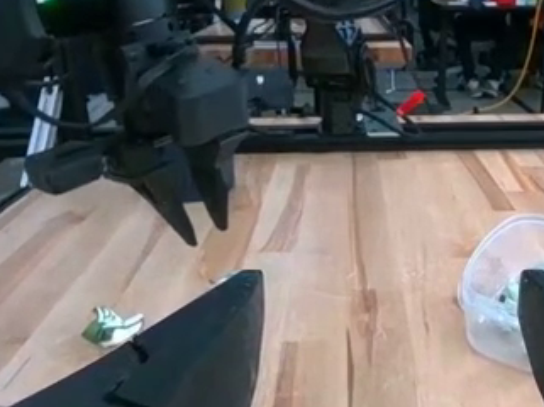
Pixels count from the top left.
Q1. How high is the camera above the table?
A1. ~24.3 cm

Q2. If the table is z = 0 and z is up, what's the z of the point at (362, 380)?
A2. ~0.0 cm

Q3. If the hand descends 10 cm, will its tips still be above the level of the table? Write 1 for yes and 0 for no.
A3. 1

